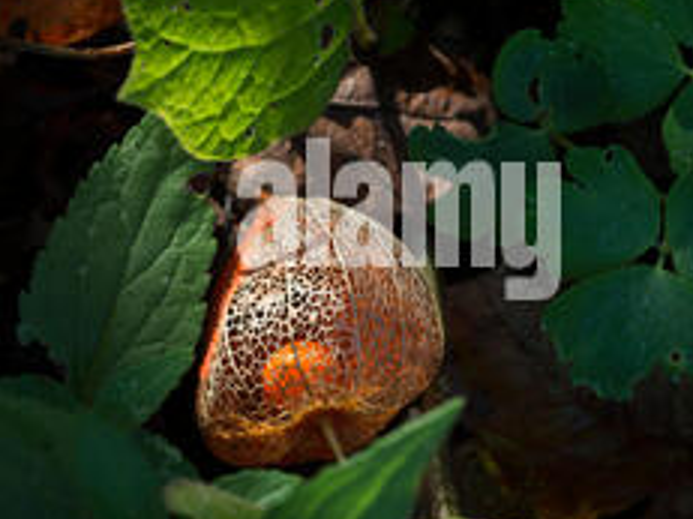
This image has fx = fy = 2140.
Am I right that the dried papery husk at 313,337 is wider than 8.6 centimeters? Yes or no?
no
Can you tell how far the dried papery husk at 313,337 is from the camera?
About 37.5 centimeters from the camera.
